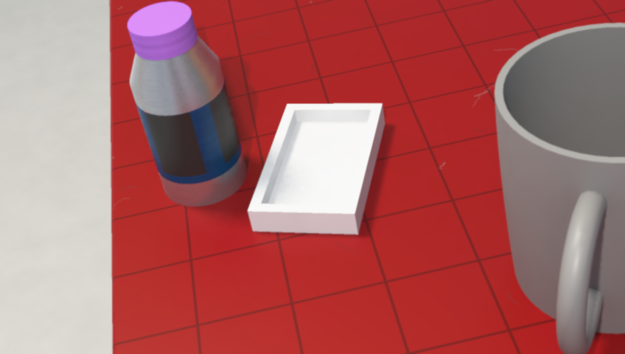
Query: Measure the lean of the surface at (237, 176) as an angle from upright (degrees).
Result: 0°
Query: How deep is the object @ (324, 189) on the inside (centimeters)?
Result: 0.8 cm
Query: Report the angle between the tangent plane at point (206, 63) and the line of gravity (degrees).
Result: 25°
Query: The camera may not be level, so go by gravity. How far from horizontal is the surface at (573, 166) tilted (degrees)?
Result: 89°
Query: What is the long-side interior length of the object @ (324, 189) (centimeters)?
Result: 7.5 cm
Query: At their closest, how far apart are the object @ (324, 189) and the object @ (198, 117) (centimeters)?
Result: 1.4 cm
